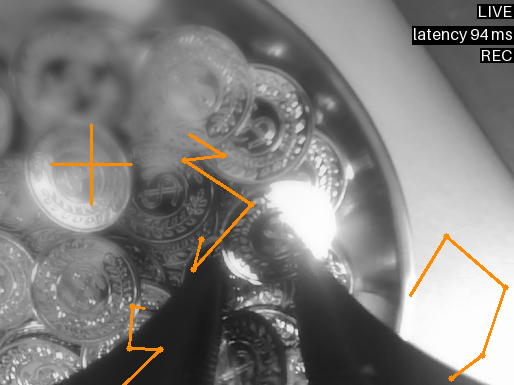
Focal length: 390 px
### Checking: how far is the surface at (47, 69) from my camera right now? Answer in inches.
4.3 in

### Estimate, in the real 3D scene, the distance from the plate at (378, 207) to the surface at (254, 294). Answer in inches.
1.7 in

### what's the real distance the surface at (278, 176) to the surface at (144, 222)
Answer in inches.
1.6 in

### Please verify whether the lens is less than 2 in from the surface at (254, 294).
nope

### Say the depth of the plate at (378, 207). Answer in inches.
4.4 in

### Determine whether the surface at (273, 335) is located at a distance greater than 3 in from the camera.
yep

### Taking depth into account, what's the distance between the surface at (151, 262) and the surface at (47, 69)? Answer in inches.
2.4 in

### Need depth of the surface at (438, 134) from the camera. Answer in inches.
4.8 in

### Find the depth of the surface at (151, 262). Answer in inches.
4.6 in

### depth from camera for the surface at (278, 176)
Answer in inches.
4.3 in

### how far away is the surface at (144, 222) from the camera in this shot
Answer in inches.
4.5 in

